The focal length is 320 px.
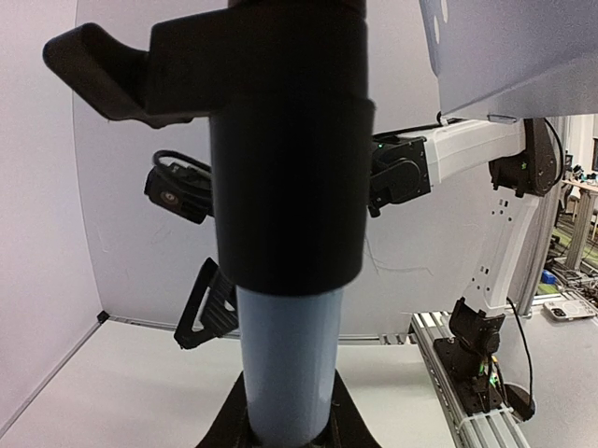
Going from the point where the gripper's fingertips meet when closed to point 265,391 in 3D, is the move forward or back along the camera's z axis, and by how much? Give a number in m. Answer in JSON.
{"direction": "back", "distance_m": 0.036}

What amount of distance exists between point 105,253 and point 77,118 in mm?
306

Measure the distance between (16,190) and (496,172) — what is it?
77.3 centimetres

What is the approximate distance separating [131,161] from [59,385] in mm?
462

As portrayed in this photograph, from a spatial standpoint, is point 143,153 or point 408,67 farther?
point 143,153

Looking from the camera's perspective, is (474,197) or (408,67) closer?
(408,67)

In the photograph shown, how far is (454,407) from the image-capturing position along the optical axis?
1.336ft

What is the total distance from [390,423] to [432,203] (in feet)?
1.347

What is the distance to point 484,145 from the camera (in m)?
0.316

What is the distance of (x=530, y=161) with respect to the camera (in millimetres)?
327

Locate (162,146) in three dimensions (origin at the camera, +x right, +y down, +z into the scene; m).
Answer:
(-0.245, -0.139, 0.562)

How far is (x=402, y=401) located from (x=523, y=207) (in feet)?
1.182

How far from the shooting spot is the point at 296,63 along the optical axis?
4.1cm

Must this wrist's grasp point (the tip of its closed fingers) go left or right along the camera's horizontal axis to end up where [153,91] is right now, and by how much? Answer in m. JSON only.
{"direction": "left", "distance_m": 0.025}

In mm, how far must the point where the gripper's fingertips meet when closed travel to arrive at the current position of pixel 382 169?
230

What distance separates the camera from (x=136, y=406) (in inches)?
16.52

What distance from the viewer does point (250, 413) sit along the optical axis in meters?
0.062

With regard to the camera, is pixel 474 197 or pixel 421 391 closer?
pixel 421 391

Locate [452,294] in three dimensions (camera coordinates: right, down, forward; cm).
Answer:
(36.9, 17.2, 64.2)

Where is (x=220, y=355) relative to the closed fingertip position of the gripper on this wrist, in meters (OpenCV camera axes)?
(-0.136, 0.214, 0.479)

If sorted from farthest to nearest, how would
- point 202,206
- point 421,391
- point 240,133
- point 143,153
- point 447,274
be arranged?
1. point 447,274
2. point 143,153
3. point 421,391
4. point 202,206
5. point 240,133

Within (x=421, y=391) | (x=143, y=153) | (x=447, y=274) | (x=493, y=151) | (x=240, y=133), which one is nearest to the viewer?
(x=240, y=133)

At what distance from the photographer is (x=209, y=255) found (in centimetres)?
62.1

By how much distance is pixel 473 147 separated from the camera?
0.313 metres

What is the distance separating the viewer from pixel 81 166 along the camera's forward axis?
574mm

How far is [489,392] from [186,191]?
0.552 metres

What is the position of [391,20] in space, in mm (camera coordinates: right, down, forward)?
(185, -366, 485)
